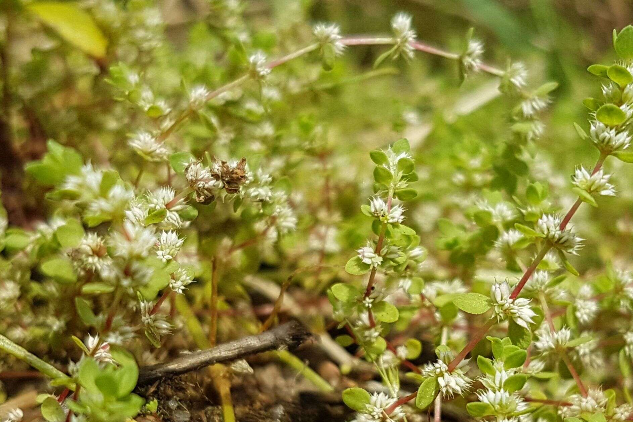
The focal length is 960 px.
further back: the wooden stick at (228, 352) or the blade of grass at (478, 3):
The blade of grass.
